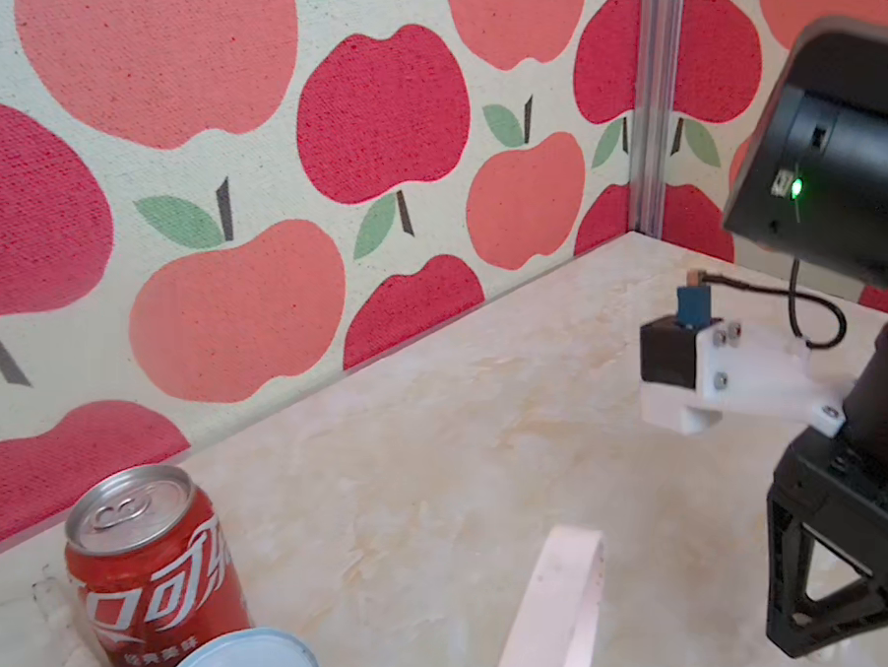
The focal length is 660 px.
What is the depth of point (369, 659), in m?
0.362
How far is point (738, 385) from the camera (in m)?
0.266
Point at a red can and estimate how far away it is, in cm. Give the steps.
Position in the image: (146, 551)
Edges: (109, 477), (193, 651)
Size in pixels = √((193 - 109)² + (651 - 477)²) = 193 px
True size ≈ 8.5 cm
Depth = focal length × true size / size in pixels = 660 × 8.5 / 193 = 29.1 cm
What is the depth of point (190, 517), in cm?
29.9
